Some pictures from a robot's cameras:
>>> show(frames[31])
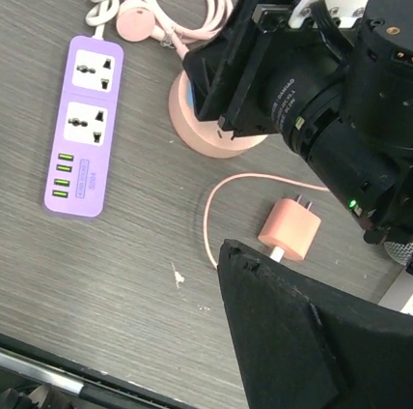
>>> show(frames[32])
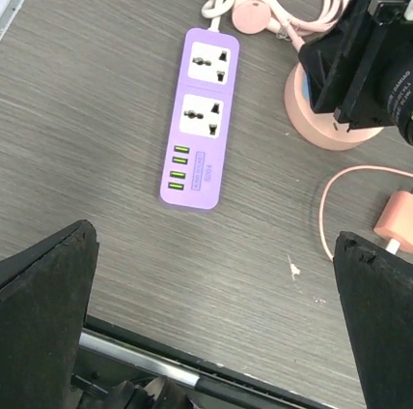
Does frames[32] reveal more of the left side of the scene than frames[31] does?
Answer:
yes
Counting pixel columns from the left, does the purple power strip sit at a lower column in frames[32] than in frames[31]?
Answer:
no
